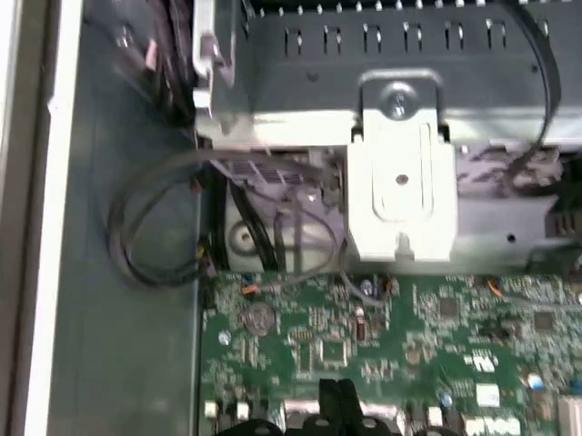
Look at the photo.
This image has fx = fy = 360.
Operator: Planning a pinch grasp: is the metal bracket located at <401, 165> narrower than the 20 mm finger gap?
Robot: no
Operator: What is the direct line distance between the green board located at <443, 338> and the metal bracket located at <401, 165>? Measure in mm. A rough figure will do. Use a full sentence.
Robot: The estimated distance from the metal bracket located at <401, 165> to the green board located at <443, 338> is 130 mm.
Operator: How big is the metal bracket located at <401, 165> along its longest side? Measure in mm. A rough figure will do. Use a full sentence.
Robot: Tip to tip, the metal bracket located at <401, 165> measures about 85 mm.
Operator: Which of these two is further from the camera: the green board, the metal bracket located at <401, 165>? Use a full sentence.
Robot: Between the metal bracket located at <401, 165> and the green board, the one that lies farther from the camera is the green board.
